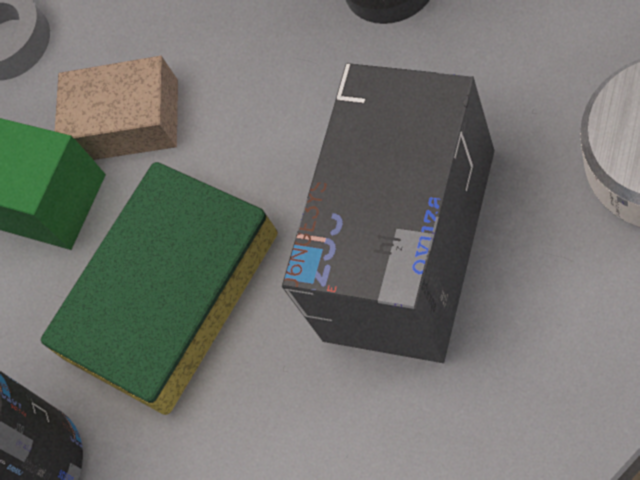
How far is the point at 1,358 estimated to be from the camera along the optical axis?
0.708 meters

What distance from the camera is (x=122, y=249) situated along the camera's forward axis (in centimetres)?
68.4

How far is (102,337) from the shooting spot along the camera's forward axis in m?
0.666

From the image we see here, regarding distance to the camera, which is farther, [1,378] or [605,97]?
[605,97]

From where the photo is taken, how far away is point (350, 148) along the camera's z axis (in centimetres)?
61.5

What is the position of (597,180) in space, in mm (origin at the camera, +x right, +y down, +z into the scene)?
(134, -29, 631)

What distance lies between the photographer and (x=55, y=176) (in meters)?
0.692

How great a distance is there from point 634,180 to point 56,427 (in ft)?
1.000

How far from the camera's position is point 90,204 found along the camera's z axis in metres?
0.731

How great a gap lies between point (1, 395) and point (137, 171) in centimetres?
18.6

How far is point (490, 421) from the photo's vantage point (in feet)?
2.054

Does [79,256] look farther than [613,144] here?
Yes

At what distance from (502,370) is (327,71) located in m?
0.203

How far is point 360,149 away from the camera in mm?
614

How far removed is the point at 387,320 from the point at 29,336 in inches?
8.59

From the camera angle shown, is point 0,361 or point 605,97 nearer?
point 605,97

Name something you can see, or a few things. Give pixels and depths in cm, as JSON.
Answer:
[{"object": "sponge", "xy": [160, 286], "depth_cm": 66.9}]

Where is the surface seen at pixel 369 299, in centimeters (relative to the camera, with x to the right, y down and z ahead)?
(2.2, 2.7, 58.2)
